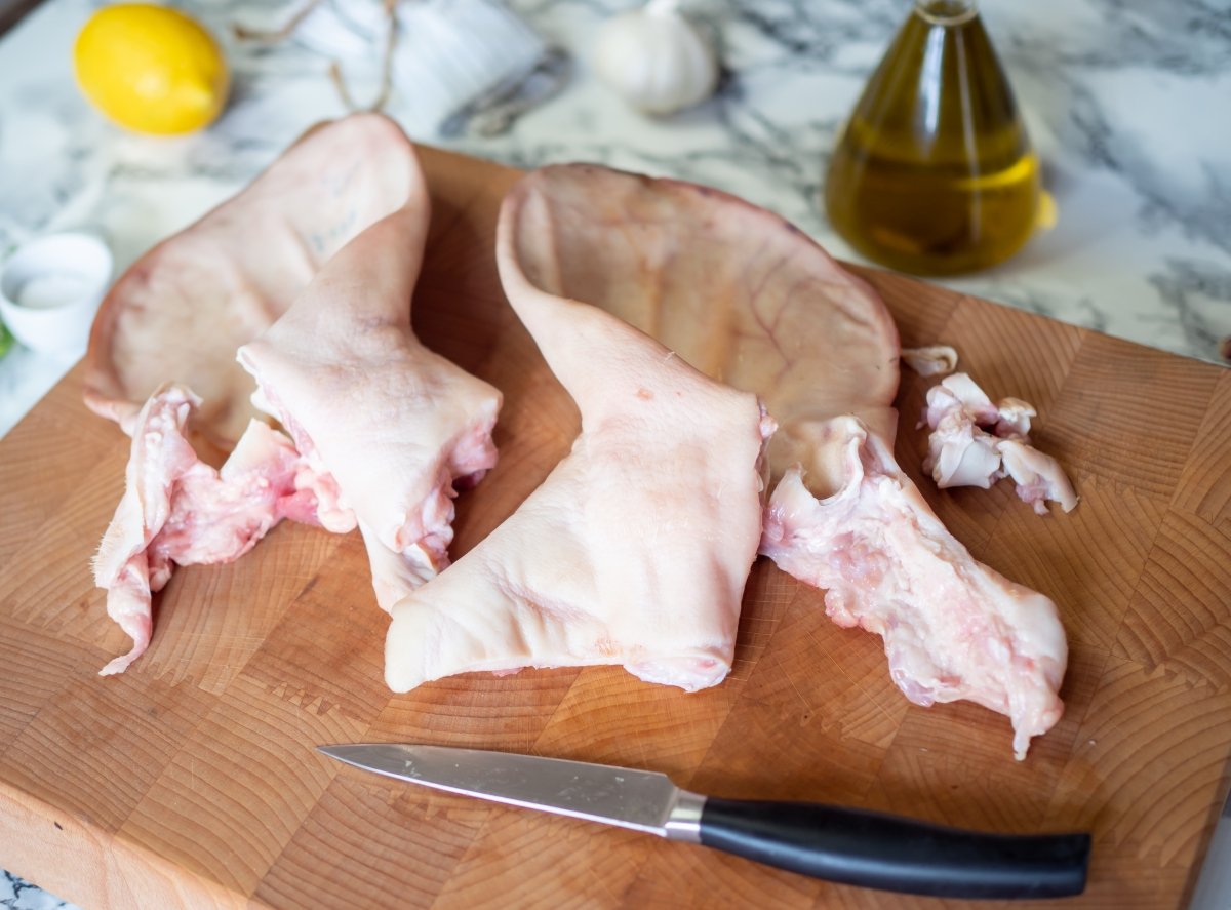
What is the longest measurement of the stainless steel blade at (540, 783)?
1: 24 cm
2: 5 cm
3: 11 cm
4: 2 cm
3
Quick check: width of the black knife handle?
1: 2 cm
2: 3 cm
1
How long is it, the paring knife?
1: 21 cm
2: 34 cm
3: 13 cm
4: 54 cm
1
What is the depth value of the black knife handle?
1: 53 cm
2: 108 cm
1
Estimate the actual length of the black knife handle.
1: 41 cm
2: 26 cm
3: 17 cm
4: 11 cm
4
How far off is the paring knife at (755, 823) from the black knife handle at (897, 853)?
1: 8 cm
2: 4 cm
2
